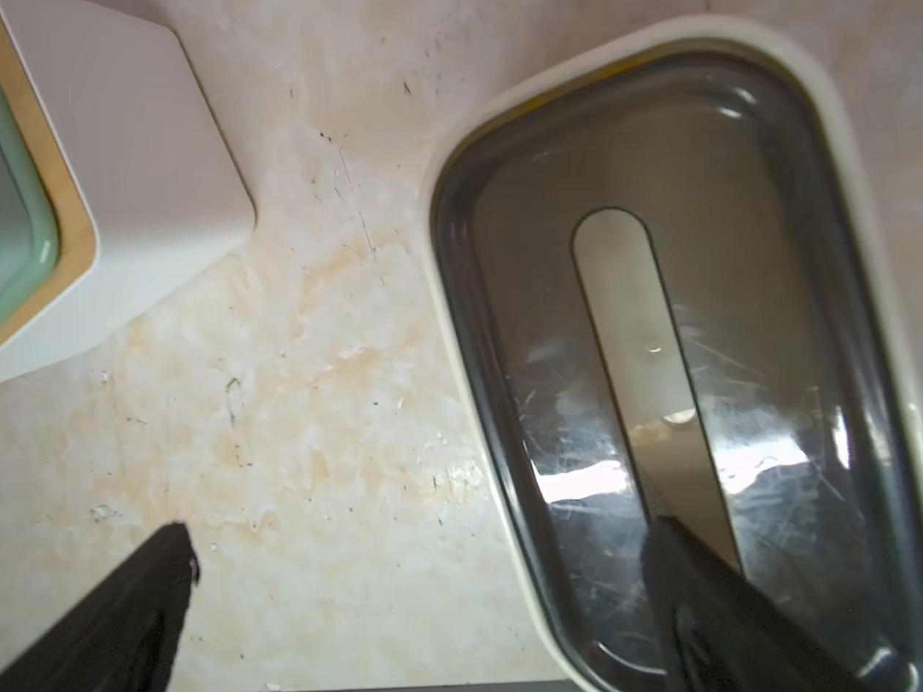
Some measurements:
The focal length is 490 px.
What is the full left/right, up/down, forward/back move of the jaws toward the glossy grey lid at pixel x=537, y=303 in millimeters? right: 41 mm, up: 10 mm and forward: 77 mm
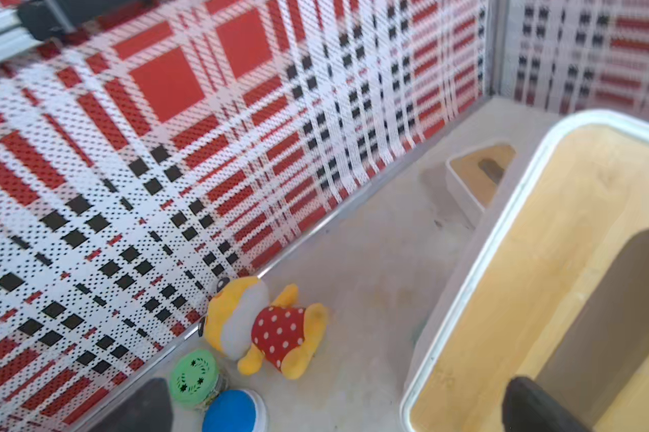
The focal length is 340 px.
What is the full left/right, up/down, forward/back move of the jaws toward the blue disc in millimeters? left: 135 mm, down: 356 mm and forward: 219 mm
